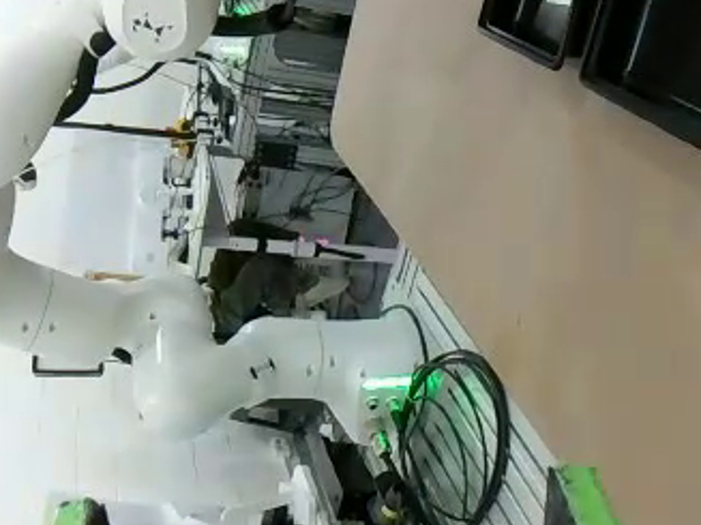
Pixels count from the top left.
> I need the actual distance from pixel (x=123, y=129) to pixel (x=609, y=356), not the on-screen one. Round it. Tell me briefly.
Just about 2.5 m.
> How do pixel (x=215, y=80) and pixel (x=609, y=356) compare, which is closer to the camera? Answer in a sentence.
The closer one is pixel (x=609, y=356).
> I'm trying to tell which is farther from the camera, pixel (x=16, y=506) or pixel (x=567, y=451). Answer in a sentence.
I'd go with pixel (x=16, y=506).
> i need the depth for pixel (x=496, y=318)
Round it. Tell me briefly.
Close to 0.6 m.
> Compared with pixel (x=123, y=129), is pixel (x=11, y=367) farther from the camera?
yep
